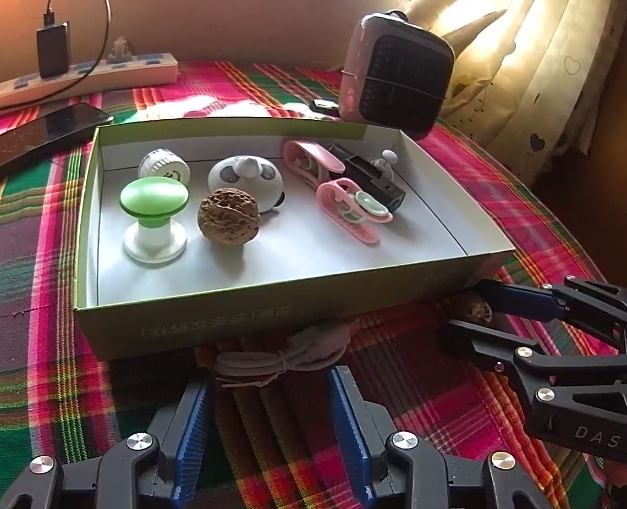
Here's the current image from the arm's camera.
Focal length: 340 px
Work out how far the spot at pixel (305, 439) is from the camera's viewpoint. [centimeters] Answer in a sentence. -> Measured from the camera, the spot at pixel (305, 439) is 11.7 cm away.
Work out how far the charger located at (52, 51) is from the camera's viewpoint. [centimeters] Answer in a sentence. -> The camera sees the charger located at (52, 51) at a depth of 25.0 cm.
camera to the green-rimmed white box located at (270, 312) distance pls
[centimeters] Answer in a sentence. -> The distance between the lens and the green-rimmed white box located at (270, 312) is 13.1 cm.
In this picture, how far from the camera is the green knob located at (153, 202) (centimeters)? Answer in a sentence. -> From the look of it, the green knob located at (153, 202) is 13.8 cm from the camera.
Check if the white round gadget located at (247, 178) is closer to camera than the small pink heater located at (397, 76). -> yep
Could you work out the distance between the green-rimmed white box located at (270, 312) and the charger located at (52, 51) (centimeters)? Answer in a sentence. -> The charger located at (52, 51) lies at a distance from the green-rimmed white box located at (270, 312) of about 39.7 cm.
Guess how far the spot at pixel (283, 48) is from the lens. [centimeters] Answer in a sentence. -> From where the picture was taken, the spot at pixel (283, 48) is about 51.4 cm away.
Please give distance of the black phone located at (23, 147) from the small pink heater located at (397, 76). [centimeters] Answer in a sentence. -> The vector from the black phone located at (23, 147) to the small pink heater located at (397, 76) has a length of 34.4 cm.
